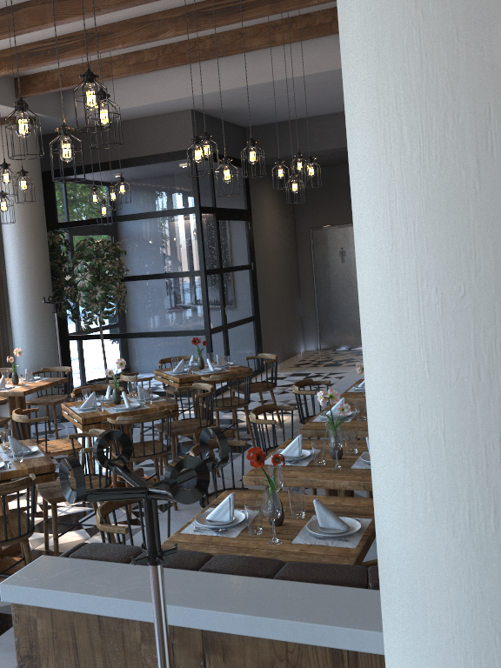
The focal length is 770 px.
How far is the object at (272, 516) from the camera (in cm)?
326.9
